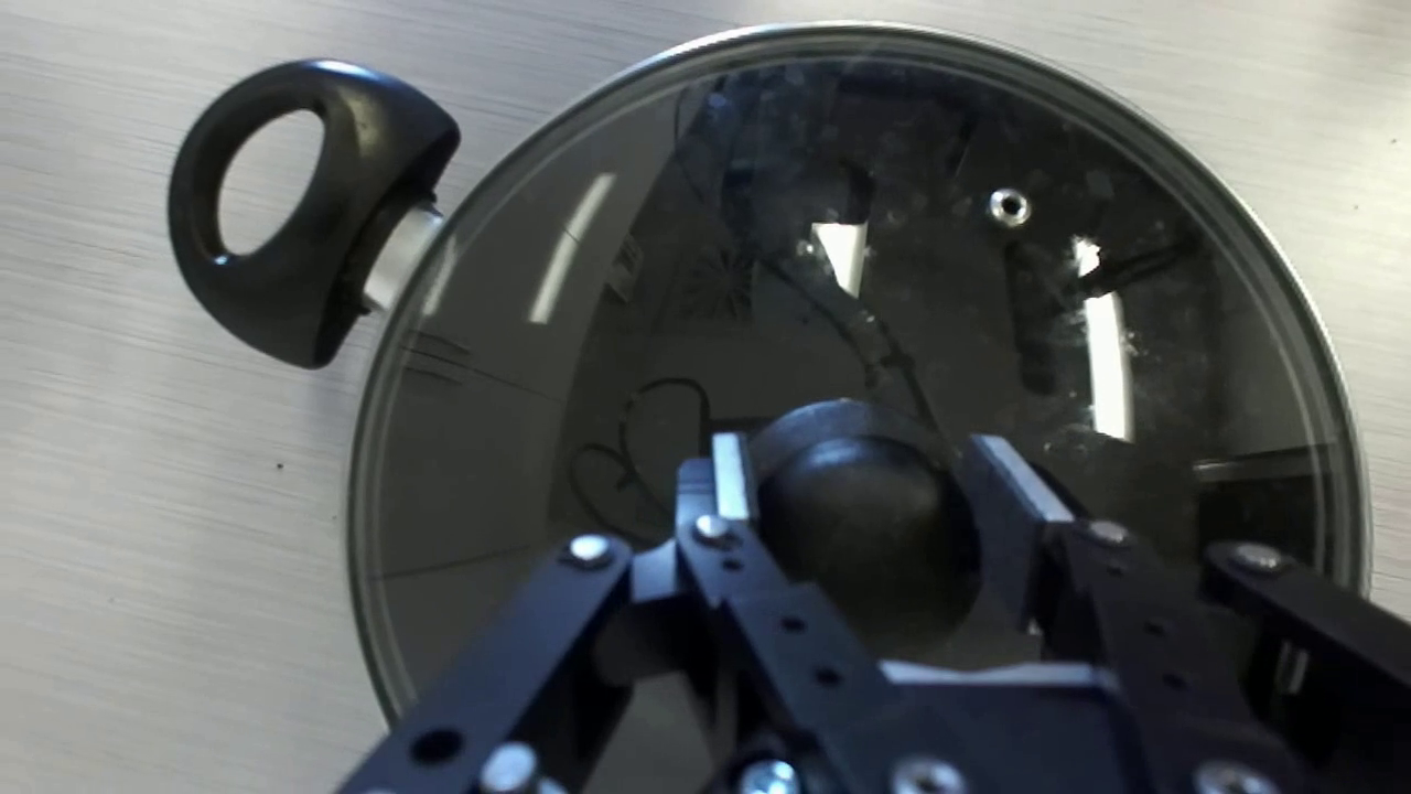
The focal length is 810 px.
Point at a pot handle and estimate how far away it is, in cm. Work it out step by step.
Pixel: (281, 290)
Endpoints: (207, 311), (392, 77)
Size in the image = sqrt((392 - 207)**2 + (311 - 77)**2) = 298 px
Physical size ~ 8.6 cm
Distance = focal length * physical size / size in the image = 810 * 8.6 / 298 = 23.4 cm
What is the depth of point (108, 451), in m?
0.328
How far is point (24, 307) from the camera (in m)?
0.331
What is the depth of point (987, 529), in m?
0.159
